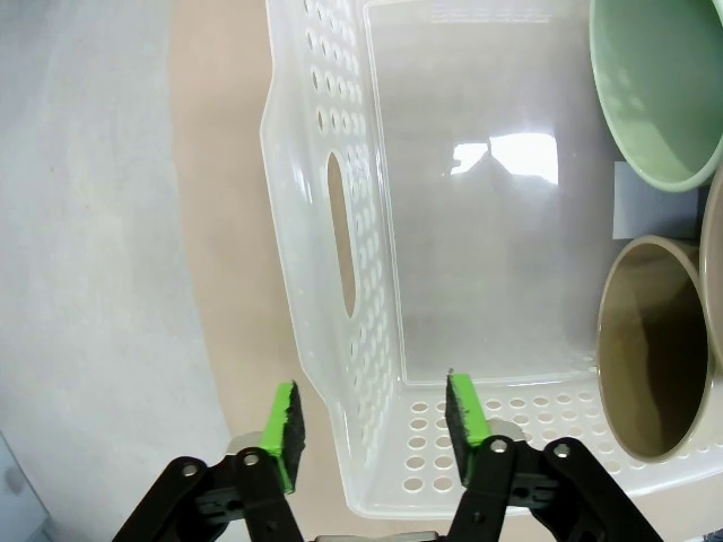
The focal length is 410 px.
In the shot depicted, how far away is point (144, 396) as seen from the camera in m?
0.79

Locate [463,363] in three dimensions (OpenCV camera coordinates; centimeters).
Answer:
(5.1, 4.3, 19.6)

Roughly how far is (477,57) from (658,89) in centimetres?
7.6

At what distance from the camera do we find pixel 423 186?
0.17 meters

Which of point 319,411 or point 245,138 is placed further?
point 319,411

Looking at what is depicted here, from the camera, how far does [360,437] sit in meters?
0.15

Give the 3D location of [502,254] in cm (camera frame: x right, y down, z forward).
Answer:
(6.3, -1.0, 17.4)

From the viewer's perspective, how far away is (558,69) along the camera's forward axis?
14.2 cm

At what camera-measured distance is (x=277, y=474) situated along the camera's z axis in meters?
0.09

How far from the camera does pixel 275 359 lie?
21.6 cm

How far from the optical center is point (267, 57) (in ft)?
0.53

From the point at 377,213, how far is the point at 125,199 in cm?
64.1

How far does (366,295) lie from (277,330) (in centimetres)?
6.2

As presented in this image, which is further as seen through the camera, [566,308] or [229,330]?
[229,330]

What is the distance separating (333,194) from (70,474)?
145.3 cm

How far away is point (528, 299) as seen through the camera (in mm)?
179

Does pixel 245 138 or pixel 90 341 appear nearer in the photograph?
pixel 245 138

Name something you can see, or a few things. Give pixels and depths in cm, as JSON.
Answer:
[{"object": "mint cup", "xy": [654, 84], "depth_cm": 11.7}]
